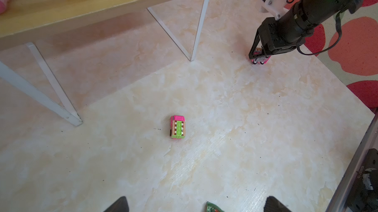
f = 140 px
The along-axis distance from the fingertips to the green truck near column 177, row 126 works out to 0.175 m.
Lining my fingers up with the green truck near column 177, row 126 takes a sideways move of 0.035 m left.
